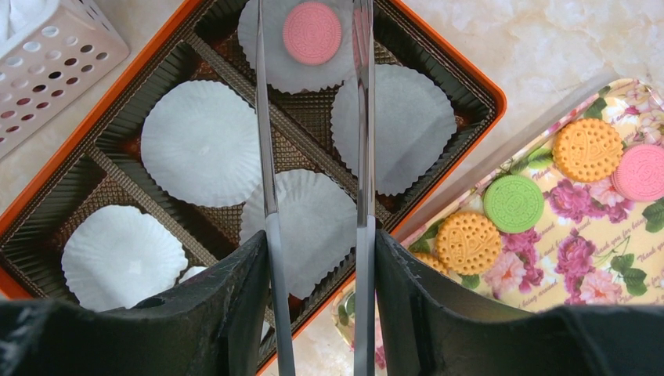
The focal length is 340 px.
What is the remaining forward travel for the fingers to reach the floral tray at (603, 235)? 2.4 inches
What is the remaining forward travel for the fingers to reach the cookies? 3.1 inches
What is the remaining forward travel for the fingers to reach the pink cookie? 6.9 inches
What is the remaining forward travel for the fingers to reach the white basket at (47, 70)? 5.1 inches
Lateral offset direction of the pink cookie relative to the TCP: left or right? left
